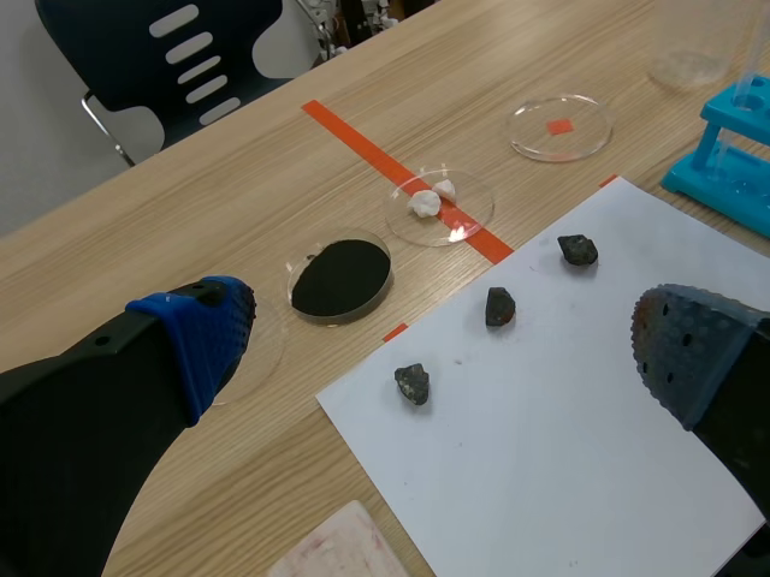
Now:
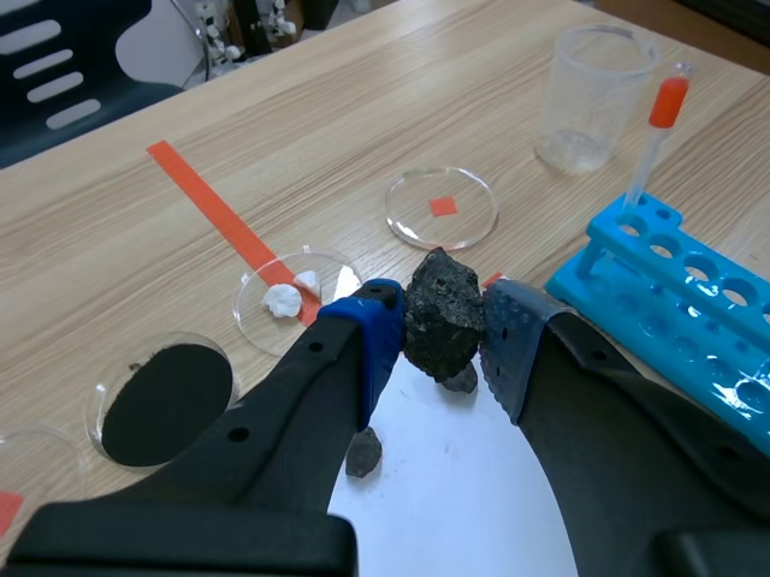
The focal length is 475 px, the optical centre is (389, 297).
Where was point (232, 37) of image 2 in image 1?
[341, 39]
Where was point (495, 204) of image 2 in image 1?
[609, 121]
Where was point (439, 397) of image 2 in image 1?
[564, 270]
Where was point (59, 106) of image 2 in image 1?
[209, 105]
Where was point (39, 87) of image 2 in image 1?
[195, 90]
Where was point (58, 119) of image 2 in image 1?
[208, 116]
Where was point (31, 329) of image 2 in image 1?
[232, 236]
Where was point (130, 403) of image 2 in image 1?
[310, 280]
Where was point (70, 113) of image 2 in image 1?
[217, 111]
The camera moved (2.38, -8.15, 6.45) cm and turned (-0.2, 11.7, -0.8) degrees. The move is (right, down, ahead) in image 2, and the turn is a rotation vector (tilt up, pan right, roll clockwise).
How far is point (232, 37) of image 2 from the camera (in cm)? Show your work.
In image 1: (341, 39)
Lens distortion: small
Without the rotation = (341, 39) rotated by (0.2, -11.7, 0.8) degrees = (243, 25)
Disparity in y = 25 - 37 = -12 px
Pixels from centre = 25 - 297 = -272 px
Depth = (focal length × move down - pixels from centre × move ahead) / disparity = (475 × (-8.15) - (-272) × 6.45) / (-12) = (-3871.25 - (-1754.4)) / (-12) = -2116.85 / (-12) = 176.4 cm
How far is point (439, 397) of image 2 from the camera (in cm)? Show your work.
In image 1: (564, 270)
Lens distortion: small
Without the rotation = (564, 270) rotated by (0.2, -11.7, 0.8) degrees = (461, 271)
Disparity in y = 271 - 397 = -126 px
Pixels from centre = 271 - 297 = -26 px
Depth = (focal length × move down - pixels from centre × move ahead) / disparity = (475 × (-8.15) - (-26) × 6.45) / (-126) = (-3871.25 - (-167.7)) / (-126) = -3703.55 / (-126) = 29.4 cm
